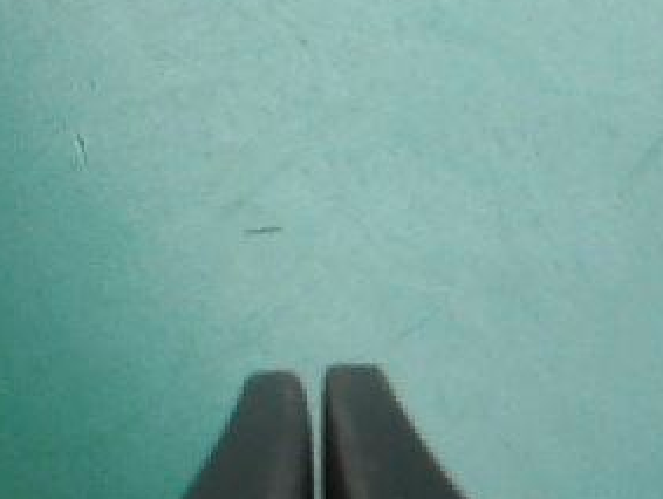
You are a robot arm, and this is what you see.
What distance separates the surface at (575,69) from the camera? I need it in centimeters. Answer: around 30.3 centimetres
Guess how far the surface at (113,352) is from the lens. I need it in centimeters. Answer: around 28.1 centimetres
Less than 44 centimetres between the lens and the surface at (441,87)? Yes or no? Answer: yes
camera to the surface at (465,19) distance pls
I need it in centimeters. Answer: around 30.4 centimetres
